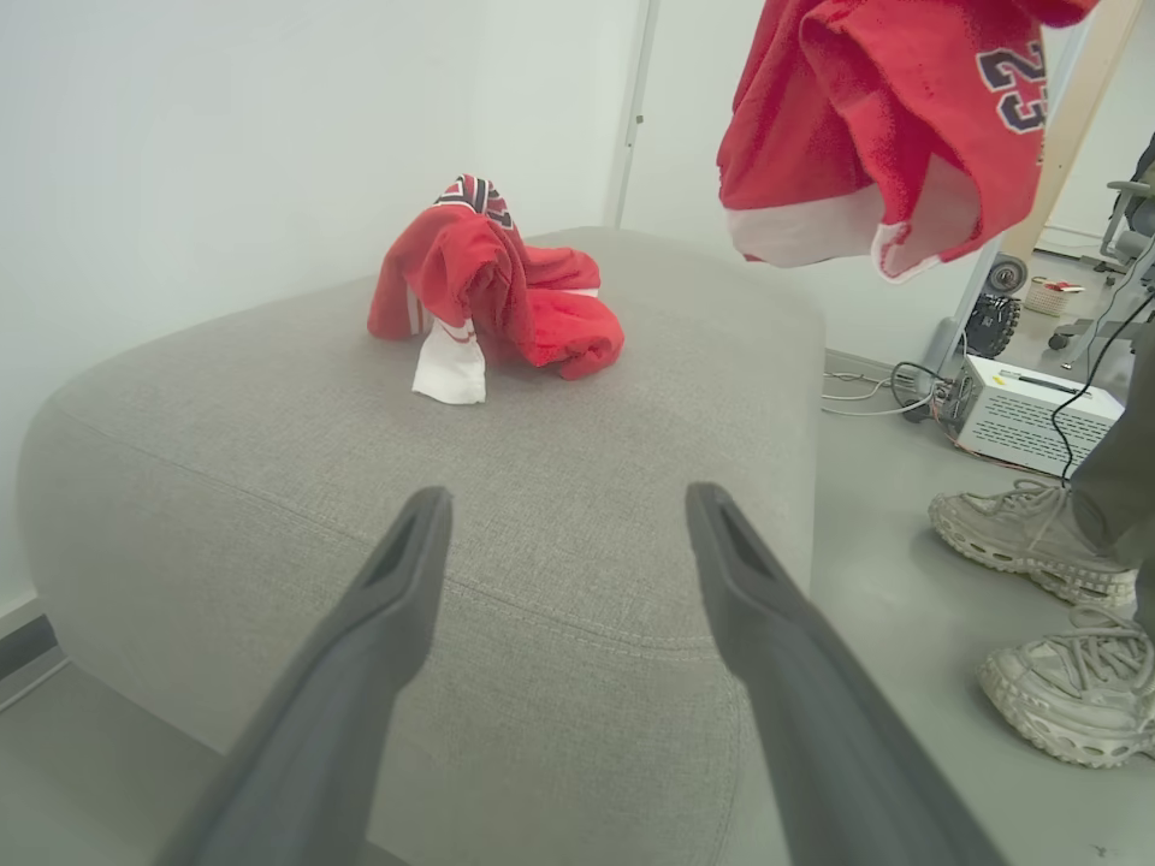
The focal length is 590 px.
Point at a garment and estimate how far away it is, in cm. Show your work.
Pixel: (507, 286)
Edges: (394, 243), (575, 378)
Apparent span = √((575 − 394)² + (378 − 243)²) = 226 px
Actual span ≈ 15.3 cm
Distance = focal length × actual span / apparent span = 590 × 15.3 / 226 = 39.9 cm
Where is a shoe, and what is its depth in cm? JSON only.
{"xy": [1094, 695], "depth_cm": 59.4}
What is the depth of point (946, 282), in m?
1.277
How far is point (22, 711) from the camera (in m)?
0.533
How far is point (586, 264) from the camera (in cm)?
51.0
